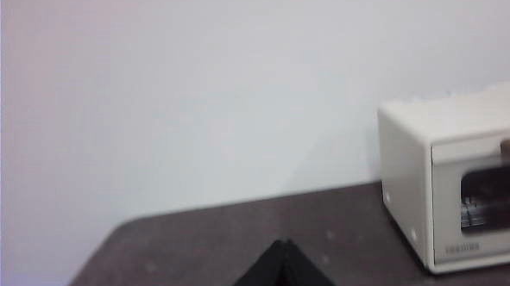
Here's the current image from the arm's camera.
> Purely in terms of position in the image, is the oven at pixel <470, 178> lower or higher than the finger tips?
In the image, the oven at pixel <470, 178> appears higher than the finger tips.
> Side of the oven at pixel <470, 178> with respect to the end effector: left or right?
Right, no doubt.
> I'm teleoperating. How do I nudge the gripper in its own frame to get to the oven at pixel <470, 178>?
Move the gripper 0.213 meters to the right, 0.090 meters down and 0.313 meters forward.
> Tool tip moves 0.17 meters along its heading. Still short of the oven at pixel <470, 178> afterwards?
Yes.
